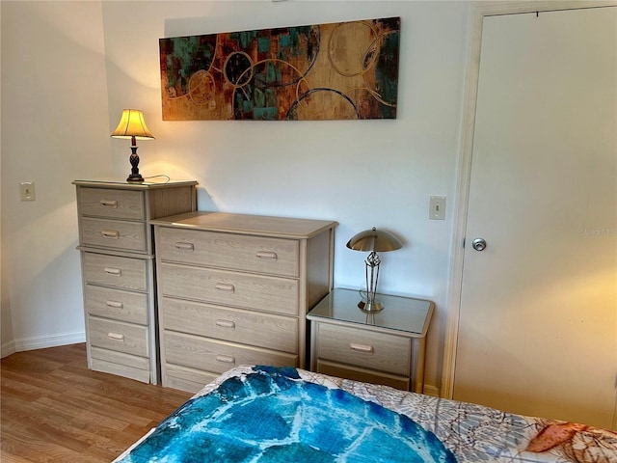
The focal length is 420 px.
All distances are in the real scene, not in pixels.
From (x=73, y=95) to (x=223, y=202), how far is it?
1256 mm

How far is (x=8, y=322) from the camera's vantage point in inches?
111

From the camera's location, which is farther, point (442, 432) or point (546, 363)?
point (546, 363)

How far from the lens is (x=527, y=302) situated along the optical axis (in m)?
2.14

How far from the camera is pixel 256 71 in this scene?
248 centimetres

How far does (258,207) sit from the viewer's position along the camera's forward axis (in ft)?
8.66

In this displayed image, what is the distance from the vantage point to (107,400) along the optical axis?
2.38m

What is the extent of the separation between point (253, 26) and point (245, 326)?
172cm

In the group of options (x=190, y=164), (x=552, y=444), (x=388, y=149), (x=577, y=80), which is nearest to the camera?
(x=552, y=444)

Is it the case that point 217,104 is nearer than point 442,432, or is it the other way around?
point 442,432

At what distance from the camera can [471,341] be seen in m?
2.27

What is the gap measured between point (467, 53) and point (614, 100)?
2.24 feet

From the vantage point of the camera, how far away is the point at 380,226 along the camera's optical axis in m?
2.38

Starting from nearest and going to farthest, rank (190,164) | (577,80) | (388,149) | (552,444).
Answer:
(552,444), (577,80), (388,149), (190,164)

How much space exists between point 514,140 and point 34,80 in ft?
9.47

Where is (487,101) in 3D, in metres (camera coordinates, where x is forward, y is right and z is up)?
(2.07, 0.87, 0.63)

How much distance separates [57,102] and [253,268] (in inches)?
71.9

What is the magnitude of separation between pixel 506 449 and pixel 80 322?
2934 mm

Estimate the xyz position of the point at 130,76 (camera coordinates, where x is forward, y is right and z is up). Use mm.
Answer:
(2830, -1188, 1034)

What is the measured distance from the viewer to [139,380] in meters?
2.59

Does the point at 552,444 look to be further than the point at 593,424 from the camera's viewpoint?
No

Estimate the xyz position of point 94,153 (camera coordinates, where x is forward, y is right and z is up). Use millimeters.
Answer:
(2959, -1491, 542)

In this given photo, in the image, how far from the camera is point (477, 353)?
2266 mm
